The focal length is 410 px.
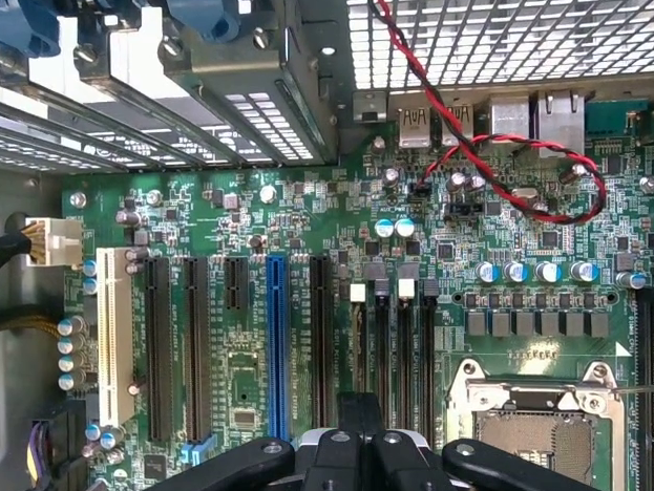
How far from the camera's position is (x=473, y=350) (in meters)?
0.191

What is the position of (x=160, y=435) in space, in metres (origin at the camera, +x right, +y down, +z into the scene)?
(-0.081, 0.093, 0.198)

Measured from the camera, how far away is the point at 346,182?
7.78 inches

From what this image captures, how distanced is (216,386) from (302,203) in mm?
101

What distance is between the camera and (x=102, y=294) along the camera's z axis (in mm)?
195

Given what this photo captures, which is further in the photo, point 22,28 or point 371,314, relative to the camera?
point 371,314

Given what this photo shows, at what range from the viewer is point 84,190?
212 mm

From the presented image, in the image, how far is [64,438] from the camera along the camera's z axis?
197 mm

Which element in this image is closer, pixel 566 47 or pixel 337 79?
pixel 566 47

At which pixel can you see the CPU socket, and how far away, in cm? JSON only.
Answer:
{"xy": [535, 412], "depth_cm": 18.5}

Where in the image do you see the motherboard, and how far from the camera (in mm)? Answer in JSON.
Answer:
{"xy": [304, 203], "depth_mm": 200}

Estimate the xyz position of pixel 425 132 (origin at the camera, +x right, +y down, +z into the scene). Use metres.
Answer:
(0.042, -0.048, 0.177)

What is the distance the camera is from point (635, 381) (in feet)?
0.598

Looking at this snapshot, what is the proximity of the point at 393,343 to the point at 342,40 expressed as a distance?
0.132 m

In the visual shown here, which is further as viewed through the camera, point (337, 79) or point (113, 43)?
point (337, 79)

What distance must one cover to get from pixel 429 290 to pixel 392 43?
0.097 meters

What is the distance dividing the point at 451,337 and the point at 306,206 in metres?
0.092

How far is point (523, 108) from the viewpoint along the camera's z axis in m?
0.161

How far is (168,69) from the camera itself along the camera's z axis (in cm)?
9.2
